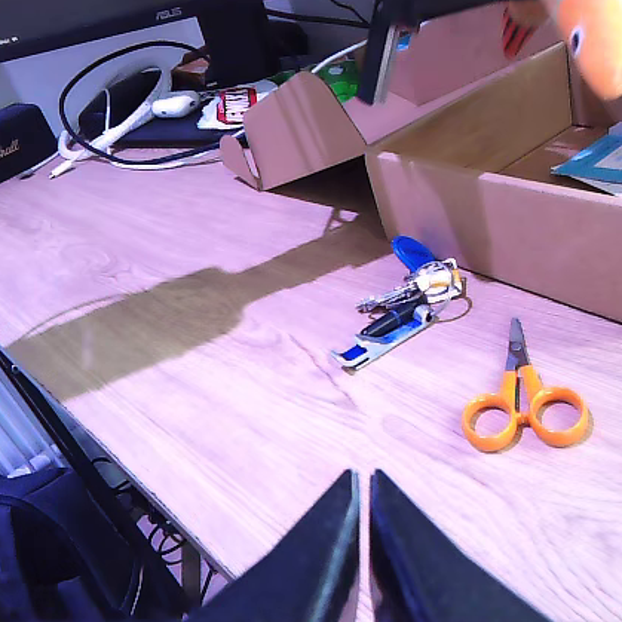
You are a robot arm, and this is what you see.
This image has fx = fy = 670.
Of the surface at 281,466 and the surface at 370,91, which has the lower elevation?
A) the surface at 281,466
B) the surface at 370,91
A) the surface at 281,466
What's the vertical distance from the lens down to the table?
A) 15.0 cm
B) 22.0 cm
B) 22.0 cm
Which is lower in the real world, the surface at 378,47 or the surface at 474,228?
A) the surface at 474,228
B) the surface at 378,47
A) the surface at 474,228
